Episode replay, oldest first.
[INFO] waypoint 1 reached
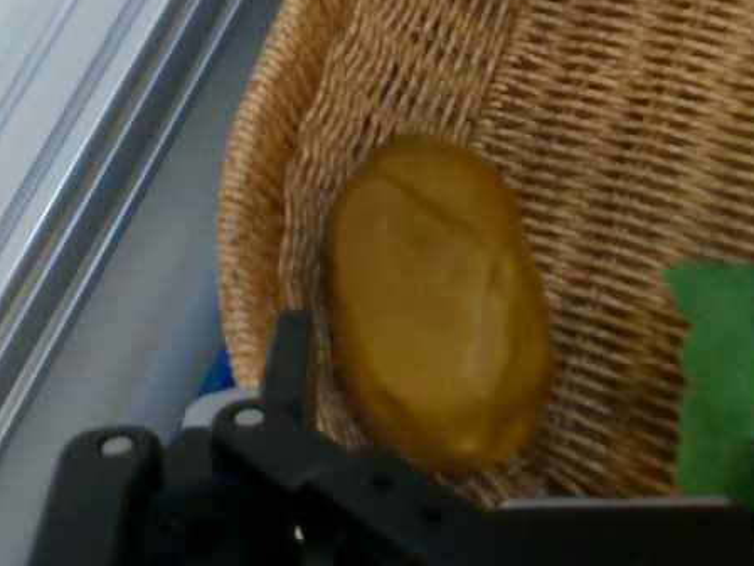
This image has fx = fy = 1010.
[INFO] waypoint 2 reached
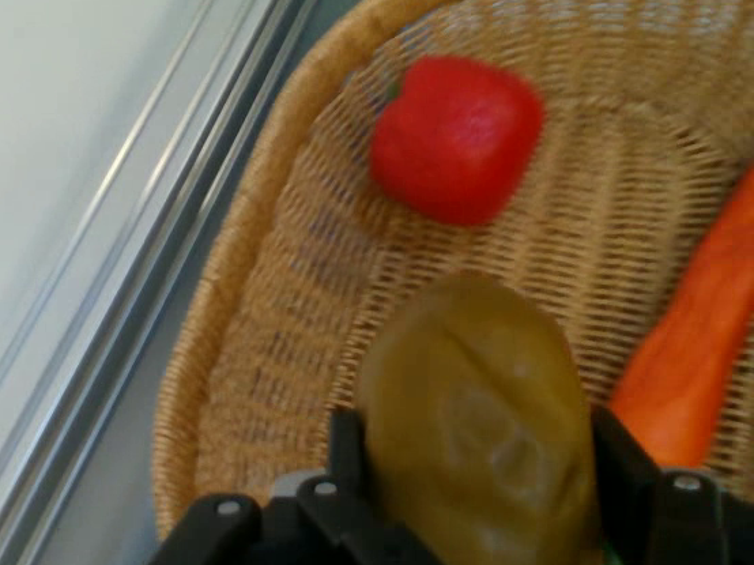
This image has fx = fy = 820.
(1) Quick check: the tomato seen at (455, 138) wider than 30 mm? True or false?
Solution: true
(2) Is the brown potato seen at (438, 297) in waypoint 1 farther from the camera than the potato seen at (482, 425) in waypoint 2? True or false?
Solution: true
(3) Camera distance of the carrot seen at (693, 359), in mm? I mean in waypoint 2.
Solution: ~307 mm
